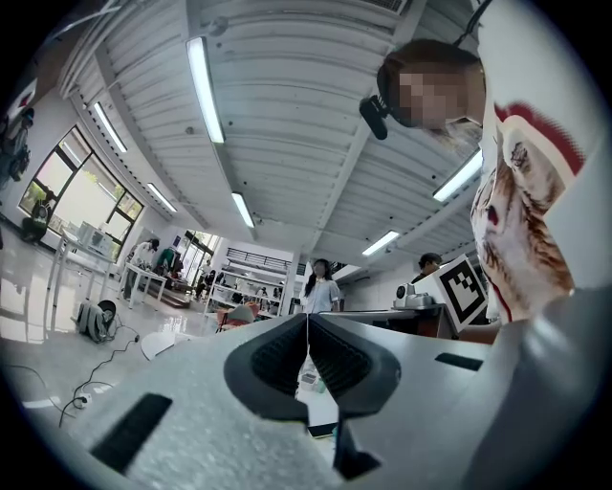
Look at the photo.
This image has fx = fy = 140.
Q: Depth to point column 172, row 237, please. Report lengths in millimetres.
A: Roughly 4748 millimetres.
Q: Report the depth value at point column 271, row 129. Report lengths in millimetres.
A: Maybe 1596 millimetres.
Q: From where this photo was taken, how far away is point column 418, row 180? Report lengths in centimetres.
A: Roughly 182.6 centimetres from the viewpoint.
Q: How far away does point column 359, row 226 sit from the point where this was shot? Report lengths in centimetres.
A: The depth is 327.4 centimetres.
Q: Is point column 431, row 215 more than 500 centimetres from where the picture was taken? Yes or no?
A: no
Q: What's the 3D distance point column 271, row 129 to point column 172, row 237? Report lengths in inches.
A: ~242.1 inches
